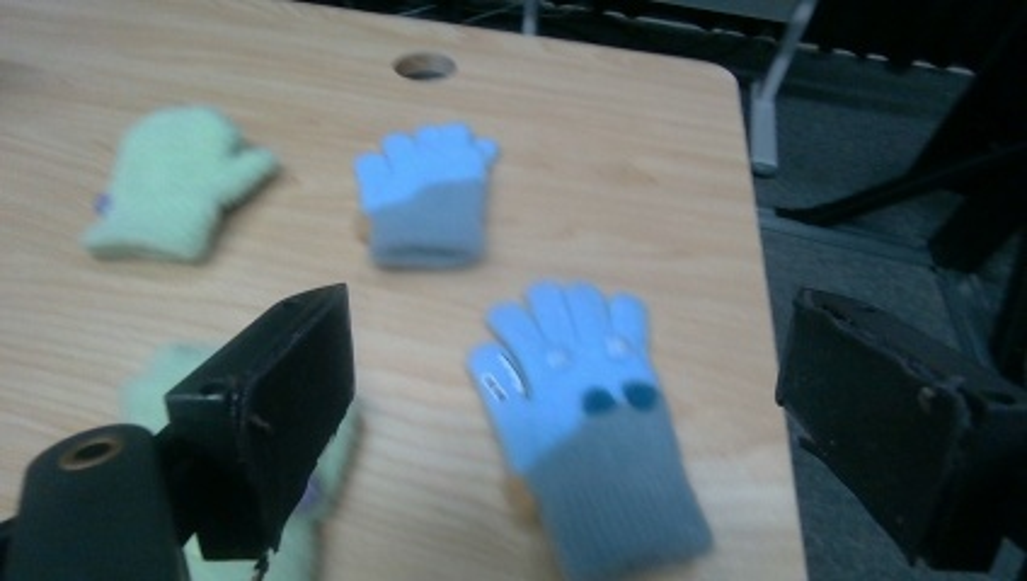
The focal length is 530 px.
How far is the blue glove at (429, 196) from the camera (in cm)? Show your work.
Actual size ≈ 7.3 cm
Endpoints: (359, 196), (488, 196)
Size in pixels = 488 - 359 = 129 px
Distance from the camera = focal length * actual size / size in pixels = 530 * 7.3 / 129 = 30.0 cm
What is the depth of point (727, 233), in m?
0.31
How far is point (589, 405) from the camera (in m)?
0.21
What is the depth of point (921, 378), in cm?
6.3
